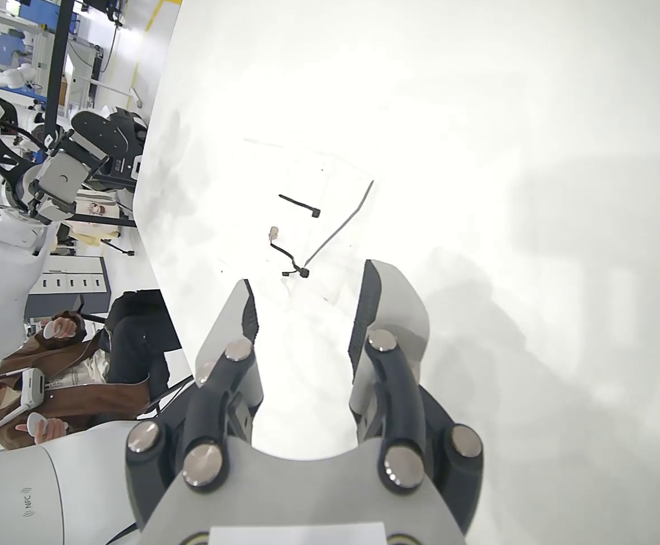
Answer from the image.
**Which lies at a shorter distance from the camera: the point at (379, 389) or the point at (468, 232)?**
the point at (379, 389)

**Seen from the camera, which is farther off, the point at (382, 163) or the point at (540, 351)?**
the point at (382, 163)

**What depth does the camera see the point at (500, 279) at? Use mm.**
127mm

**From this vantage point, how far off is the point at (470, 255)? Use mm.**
135mm

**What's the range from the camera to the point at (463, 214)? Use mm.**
136mm

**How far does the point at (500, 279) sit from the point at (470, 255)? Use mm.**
17mm

